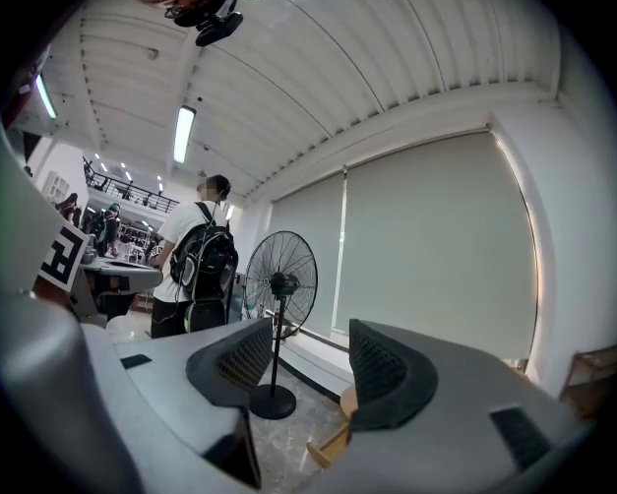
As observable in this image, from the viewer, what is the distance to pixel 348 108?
50.02 inches

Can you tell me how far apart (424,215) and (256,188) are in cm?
322.1

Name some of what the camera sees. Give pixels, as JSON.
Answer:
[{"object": "drawer", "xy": [330, 446]}]

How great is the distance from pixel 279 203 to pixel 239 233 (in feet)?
4.661

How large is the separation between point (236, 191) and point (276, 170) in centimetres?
145.2

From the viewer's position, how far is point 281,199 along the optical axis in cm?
281.2

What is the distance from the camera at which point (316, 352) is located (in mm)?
1287

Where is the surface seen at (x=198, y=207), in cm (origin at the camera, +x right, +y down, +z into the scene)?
(-65.7, -23.6, 75.1)

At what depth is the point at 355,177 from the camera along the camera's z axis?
167.9 centimetres

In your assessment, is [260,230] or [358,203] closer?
[358,203]

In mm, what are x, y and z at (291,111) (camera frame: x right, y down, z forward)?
(-200, -1604, 1388)

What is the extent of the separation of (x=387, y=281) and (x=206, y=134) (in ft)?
9.944

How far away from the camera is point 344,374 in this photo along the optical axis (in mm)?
994

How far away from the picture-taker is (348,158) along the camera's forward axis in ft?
5.572

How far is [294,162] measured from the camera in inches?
88.07

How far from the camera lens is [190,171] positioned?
2.523 metres

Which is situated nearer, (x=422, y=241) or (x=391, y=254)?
(x=422, y=241)

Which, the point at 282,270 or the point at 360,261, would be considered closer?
the point at 282,270
